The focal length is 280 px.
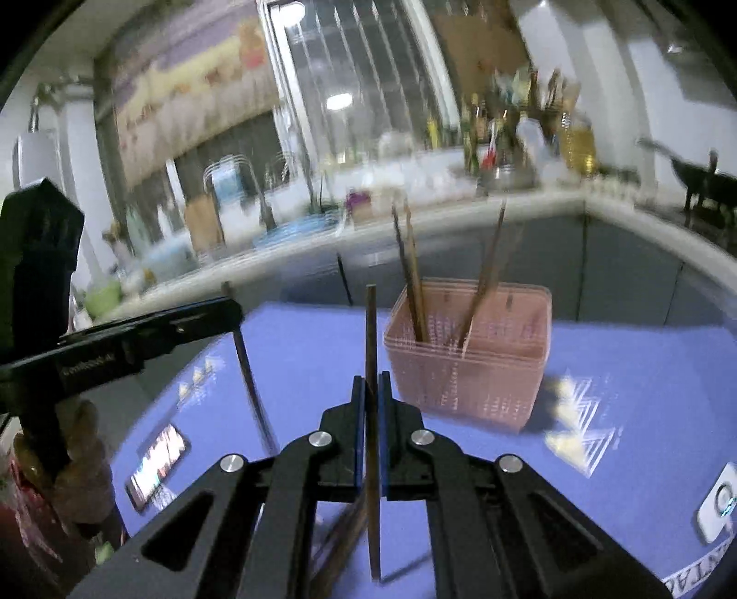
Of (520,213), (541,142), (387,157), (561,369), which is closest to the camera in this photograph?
(561,369)

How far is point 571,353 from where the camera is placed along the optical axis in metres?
0.324

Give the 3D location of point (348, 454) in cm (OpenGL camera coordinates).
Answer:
(-0.6, -3.9, -7.2)

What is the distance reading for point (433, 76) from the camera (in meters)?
0.929

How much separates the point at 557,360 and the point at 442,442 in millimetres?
343

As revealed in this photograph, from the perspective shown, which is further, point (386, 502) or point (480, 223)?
point (480, 223)

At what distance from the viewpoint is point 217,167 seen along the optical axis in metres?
1.062

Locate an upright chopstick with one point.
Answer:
(372,414)

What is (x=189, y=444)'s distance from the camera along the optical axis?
335 mm

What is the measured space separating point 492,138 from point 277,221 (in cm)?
100.0

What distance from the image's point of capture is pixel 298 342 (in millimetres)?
518

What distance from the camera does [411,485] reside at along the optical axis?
65mm

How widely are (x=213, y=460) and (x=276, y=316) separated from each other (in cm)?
37.9

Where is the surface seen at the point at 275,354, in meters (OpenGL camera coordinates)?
(-0.175, -0.072, -0.499)

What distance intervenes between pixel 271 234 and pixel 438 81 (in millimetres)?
1021

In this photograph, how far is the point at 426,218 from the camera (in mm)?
670

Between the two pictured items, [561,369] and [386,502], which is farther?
[561,369]

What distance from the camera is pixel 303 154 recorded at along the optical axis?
3.703 ft
